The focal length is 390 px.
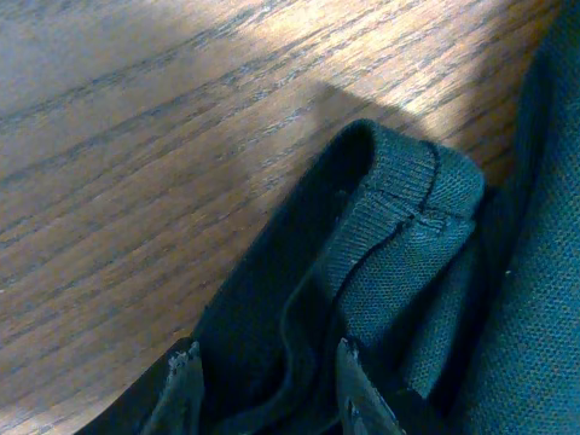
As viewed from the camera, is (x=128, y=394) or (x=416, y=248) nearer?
(x=128, y=394)

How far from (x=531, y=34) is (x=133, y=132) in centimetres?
10.3

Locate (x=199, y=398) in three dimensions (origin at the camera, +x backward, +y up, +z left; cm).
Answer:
(-9.1, -4.3, 2.1)

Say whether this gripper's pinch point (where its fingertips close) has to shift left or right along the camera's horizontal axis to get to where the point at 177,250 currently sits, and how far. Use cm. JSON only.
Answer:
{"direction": "left", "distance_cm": 2.2}

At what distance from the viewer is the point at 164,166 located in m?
0.092

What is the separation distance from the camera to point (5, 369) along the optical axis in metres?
0.091

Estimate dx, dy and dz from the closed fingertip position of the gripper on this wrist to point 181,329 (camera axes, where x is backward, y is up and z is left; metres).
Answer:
(-0.001, 0.006, 0.021)

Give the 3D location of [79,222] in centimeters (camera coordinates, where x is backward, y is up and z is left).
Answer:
(-9.0, -0.1, 5.0)

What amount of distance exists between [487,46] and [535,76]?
0.014 meters

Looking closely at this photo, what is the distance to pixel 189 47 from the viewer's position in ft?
0.295

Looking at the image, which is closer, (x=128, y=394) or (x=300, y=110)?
(x=128, y=394)

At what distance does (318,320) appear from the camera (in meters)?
0.093

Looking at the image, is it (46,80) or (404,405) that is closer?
(404,405)

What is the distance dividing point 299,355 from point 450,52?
3.27 inches

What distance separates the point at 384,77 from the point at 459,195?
0.034 meters

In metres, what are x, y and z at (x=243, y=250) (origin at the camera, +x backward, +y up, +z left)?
(-0.097, -0.008, 0.012)

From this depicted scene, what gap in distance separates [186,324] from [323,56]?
7.4cm

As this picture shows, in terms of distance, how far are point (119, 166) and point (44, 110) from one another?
2.1cm

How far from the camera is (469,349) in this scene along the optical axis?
93 mm

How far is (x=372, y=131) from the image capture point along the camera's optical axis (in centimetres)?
8.9

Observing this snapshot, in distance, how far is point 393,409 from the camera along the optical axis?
0.200 ft

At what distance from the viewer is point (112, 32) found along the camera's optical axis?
87 millimetres

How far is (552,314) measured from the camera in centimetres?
8.3

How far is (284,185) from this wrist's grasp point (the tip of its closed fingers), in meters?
0.042
